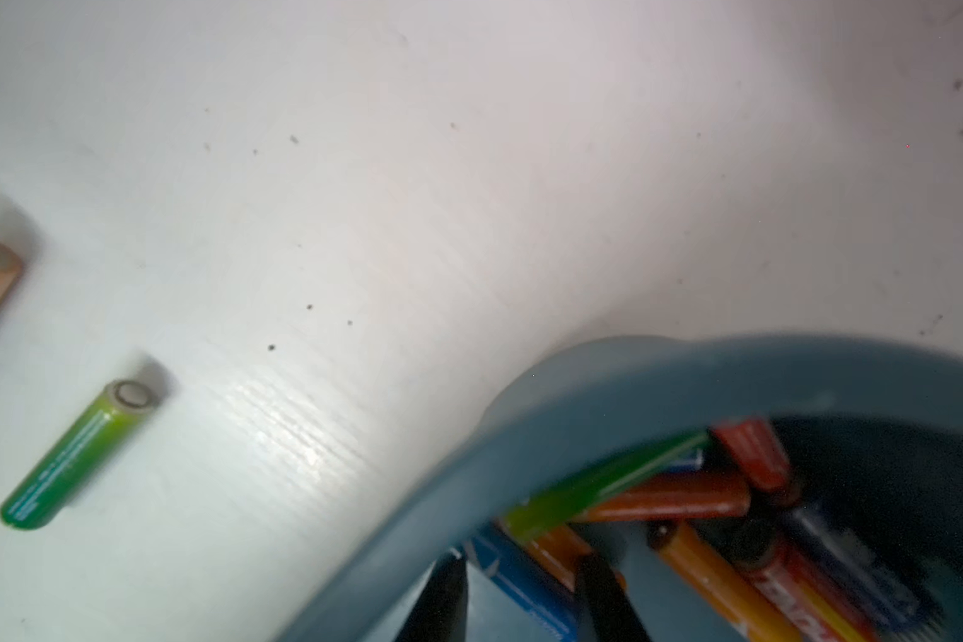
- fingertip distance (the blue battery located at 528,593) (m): 0.01
